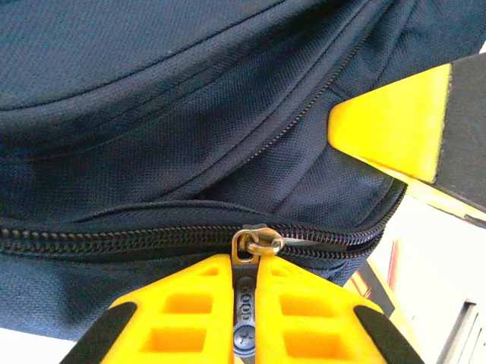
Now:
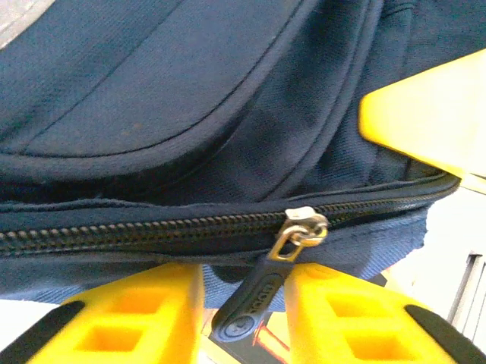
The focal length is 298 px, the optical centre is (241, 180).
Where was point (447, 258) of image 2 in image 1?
[445, 301]
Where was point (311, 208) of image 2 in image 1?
moved
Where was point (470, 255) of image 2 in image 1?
[465, 303]
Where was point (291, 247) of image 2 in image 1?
moved
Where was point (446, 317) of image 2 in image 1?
[438, 361]
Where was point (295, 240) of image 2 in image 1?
moved
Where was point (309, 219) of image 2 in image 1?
moved
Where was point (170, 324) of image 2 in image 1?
on the gripper
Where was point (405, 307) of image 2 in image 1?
on the gripper
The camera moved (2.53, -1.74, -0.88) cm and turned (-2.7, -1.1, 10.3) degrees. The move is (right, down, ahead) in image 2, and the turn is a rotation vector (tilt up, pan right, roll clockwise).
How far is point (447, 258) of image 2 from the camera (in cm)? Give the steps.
Same point in image 1: (445, 301)
Lens distortion: small
Corrected for the turn = (445, 301) rotated by (2.7, 1.1, -10.3) degrees = (468, 248)
Disparity in x = 468 − 447 = 21 px
Pixels from centre = 468 − 241 = 227 px
Depth = (focal length × move right − pixels from centre × move ahead) ÷ disparity = (298 × 2.53 − 227 × (-0.88)) ÷ 21 = (753.94 − (-199.76)) ÷ 21 = 953.7 ÷ 21 = 45.4 cm
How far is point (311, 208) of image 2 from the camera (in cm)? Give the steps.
Same point in image 1: it moved, so can't triangulate
Depth ≈ 7.5 cm
